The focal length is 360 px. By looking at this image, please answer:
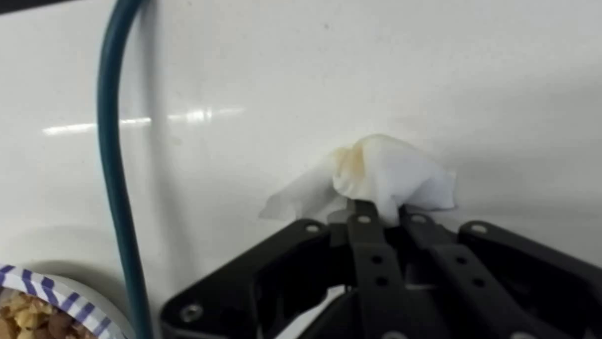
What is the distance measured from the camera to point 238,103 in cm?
17.0

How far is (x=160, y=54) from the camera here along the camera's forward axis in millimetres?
168

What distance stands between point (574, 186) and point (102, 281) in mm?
254

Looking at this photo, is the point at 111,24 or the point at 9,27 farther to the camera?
the point at 9,27

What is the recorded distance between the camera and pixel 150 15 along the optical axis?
162 millimetres

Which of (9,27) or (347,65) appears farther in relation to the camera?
(9,27)

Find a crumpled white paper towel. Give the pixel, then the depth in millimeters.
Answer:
[404,169], 147 millimeters

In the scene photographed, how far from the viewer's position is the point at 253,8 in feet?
0.51

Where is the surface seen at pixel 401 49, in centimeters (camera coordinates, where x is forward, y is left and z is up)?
(15.0, -4.1, 5.0)

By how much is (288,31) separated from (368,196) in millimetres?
78

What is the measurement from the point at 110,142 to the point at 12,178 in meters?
0.10

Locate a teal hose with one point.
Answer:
(111, 137)

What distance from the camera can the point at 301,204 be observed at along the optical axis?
179 mm

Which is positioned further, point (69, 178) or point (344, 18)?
point (69, 178)

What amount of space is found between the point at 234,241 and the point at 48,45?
0.435ft

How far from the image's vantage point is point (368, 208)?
139mm

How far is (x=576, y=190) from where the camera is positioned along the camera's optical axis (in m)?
0.16

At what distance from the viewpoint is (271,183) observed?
181 millimetres

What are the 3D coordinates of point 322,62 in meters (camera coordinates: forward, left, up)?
(0.157, -0.009, 0.046)
